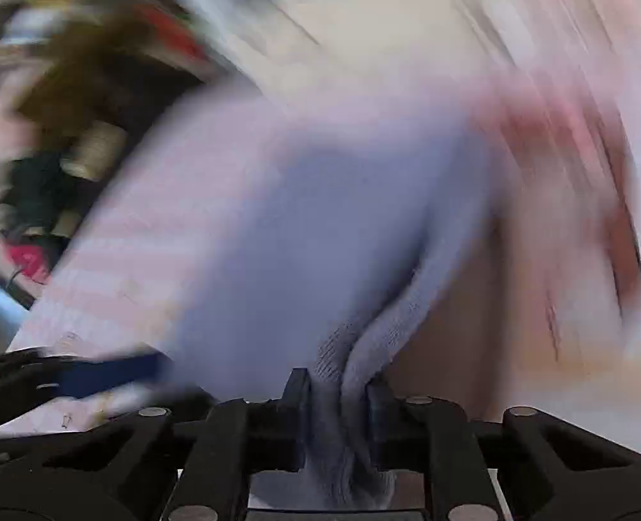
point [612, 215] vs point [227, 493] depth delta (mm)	156
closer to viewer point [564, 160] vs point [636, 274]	point [636, 274]
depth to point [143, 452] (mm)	72
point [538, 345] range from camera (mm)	199
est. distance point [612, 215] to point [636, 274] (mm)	41
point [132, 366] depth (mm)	220
